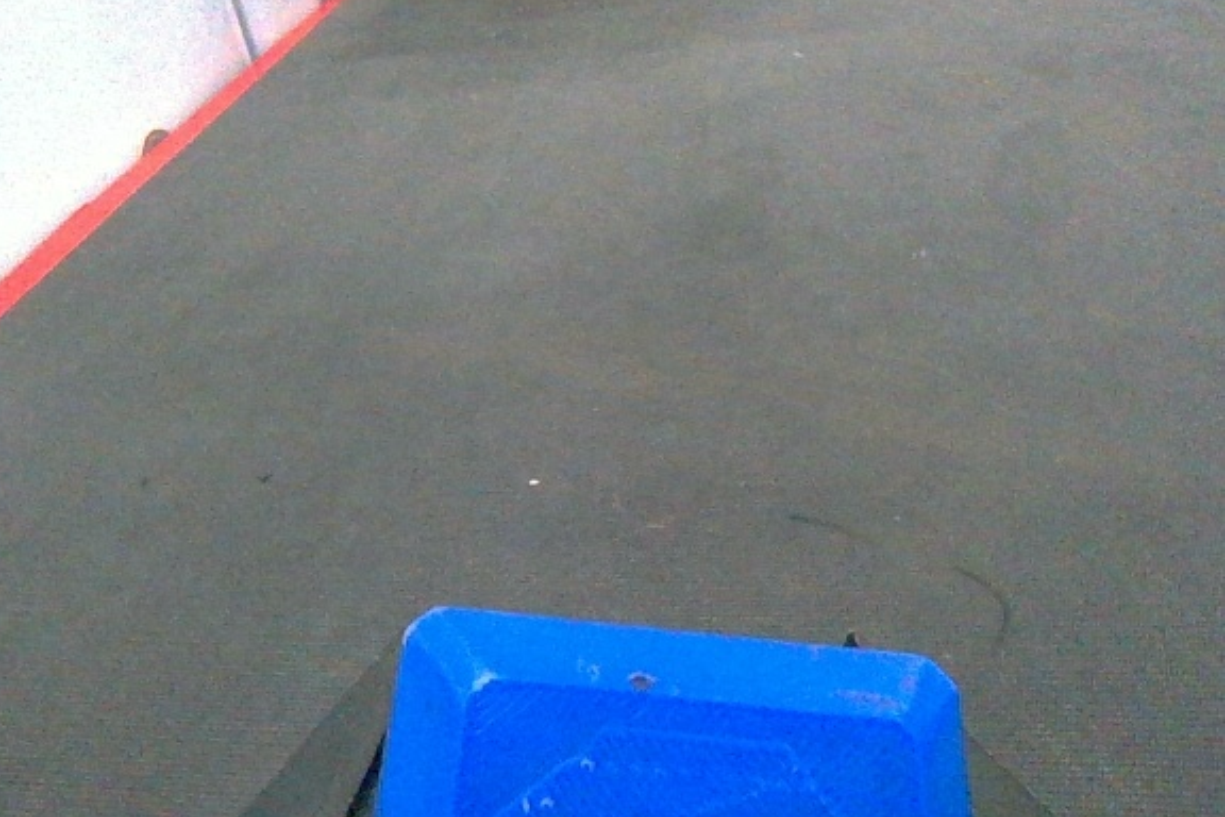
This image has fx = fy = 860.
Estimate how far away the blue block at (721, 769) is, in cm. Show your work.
True size ≈ 4.7 cm
Endpoints: (383, 769), (966, 769)
Size in the image = 966 - 383 = 583 px
Depth = focal length · true size / size in the image = 860 · 4.7 / 583 = 6.9 cm
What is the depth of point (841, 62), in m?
0.821
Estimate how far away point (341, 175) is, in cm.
75.8
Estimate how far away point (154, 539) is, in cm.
42.4
